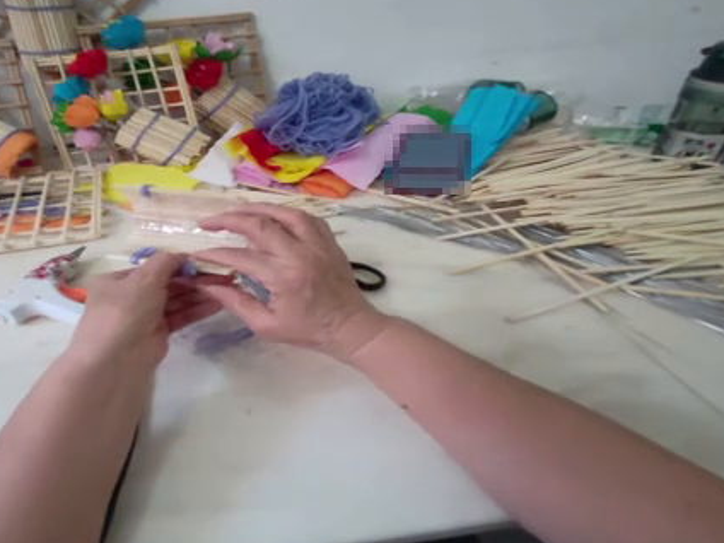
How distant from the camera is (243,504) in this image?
0.943ft

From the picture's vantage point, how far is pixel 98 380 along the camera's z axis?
26.0 centimetres

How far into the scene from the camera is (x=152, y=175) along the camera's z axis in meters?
0.611

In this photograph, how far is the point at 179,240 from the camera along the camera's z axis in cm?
37.1

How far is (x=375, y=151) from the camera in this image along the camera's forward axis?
65.9 cm

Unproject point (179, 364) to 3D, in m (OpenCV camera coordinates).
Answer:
(-0.128, 0.087, 0.362)

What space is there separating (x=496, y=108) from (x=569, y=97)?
140 millimetres

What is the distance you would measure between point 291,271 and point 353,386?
12.0 cm

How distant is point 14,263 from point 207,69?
39.5 cm

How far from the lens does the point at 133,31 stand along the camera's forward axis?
57.2cm

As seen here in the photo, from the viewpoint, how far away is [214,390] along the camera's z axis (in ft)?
1.140

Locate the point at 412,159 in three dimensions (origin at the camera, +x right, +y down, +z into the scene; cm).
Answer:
(5.5, -17.7, 65.1)

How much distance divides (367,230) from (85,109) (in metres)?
0.364

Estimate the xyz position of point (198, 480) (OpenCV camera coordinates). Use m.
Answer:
(-0.092, 0.153, 0.294)

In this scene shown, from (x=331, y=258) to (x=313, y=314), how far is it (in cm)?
4.9

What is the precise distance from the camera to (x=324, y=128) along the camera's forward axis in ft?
1.942

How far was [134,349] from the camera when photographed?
28.1 centimetres
